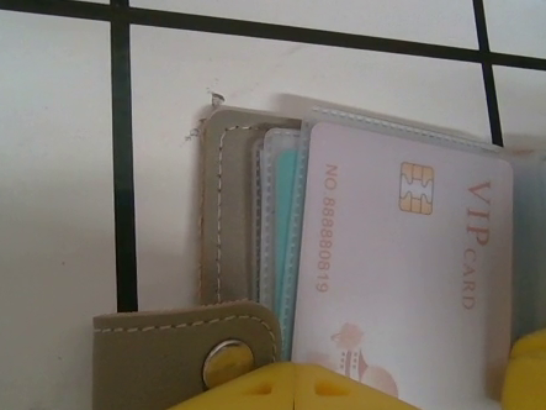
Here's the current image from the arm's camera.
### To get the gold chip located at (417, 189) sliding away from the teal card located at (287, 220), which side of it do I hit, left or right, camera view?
Left.

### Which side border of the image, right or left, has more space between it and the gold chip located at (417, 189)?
Left.

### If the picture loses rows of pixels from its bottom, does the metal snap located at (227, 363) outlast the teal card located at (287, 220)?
No.

